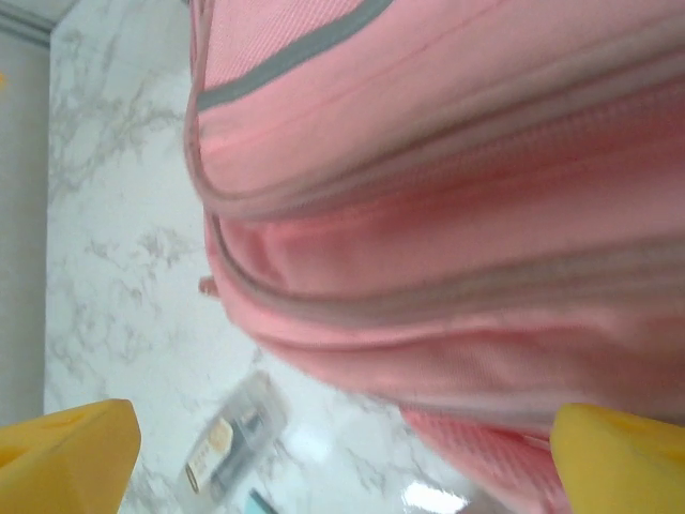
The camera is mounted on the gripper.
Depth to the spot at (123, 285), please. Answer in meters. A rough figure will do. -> Somewhere near 0.44 meters.
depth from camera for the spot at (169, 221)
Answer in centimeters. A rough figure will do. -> Around 38 centimeters.
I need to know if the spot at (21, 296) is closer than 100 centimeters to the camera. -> yes
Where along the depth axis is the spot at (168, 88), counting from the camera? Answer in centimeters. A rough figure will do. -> Approximately 40 centimeters.
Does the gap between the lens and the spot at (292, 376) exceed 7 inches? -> yes
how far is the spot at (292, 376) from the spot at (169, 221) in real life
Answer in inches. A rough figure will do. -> Roughly 8 inches.
